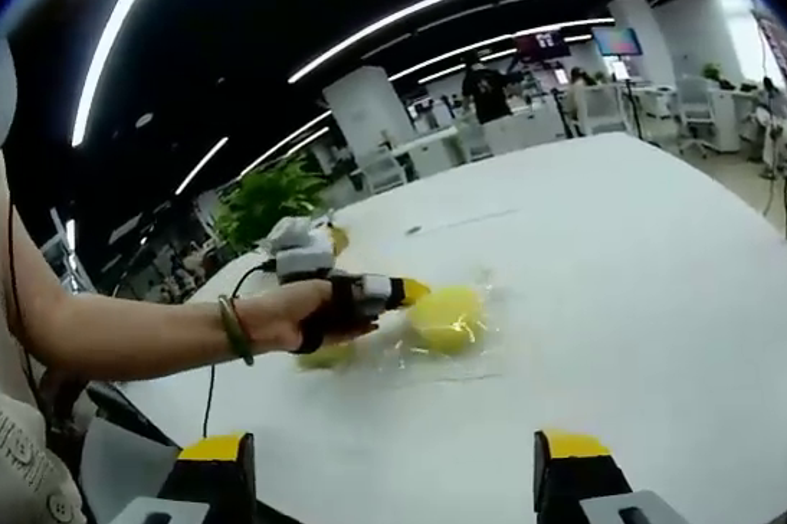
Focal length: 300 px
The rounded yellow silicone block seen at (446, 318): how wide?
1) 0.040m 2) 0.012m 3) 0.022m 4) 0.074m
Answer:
4
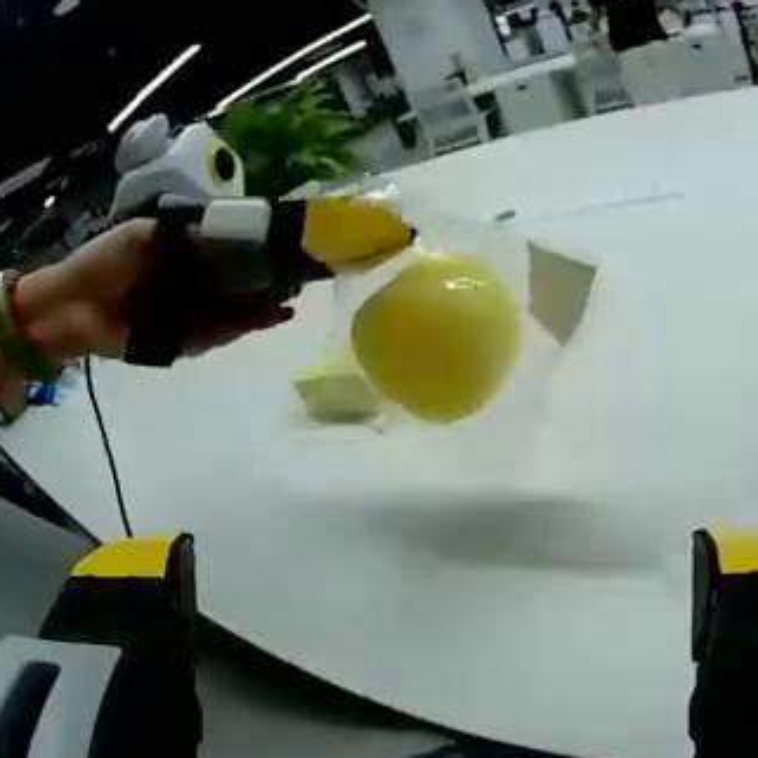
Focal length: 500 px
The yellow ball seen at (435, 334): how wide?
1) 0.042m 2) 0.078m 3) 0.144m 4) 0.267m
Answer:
2
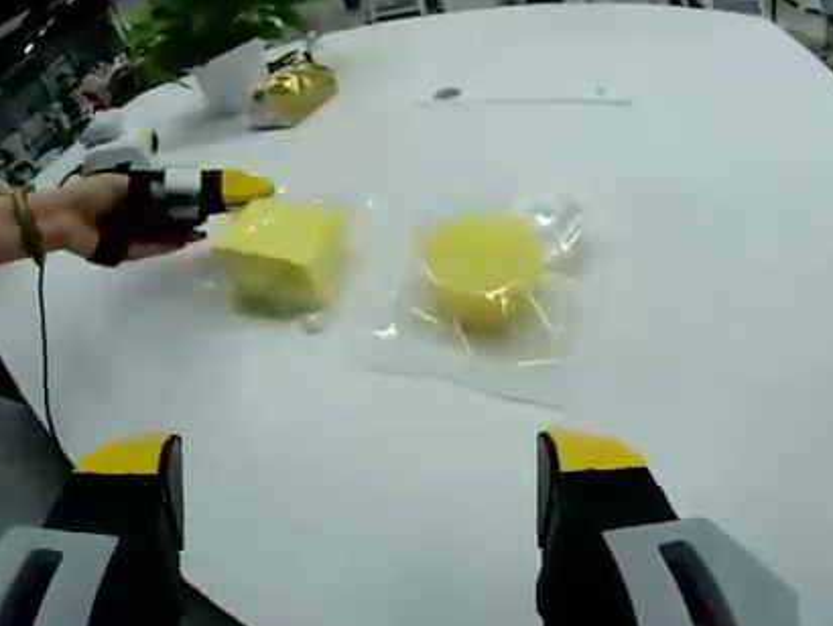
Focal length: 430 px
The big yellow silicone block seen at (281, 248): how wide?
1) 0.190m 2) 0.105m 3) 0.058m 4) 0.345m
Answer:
2
